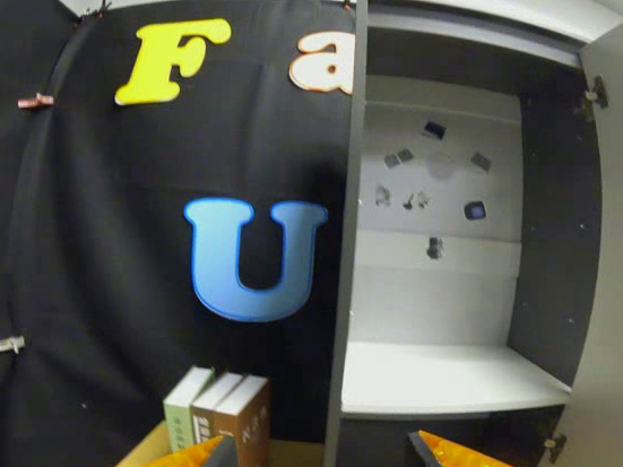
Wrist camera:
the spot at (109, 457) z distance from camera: 69.0cm.
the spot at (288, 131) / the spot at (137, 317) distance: 60.6cm.
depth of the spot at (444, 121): 70.7cm.
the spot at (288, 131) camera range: 82.6cm.
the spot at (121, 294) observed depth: 74.5cm.
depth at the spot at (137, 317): 75.0cm.
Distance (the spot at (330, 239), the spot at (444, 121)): 39.3cm.
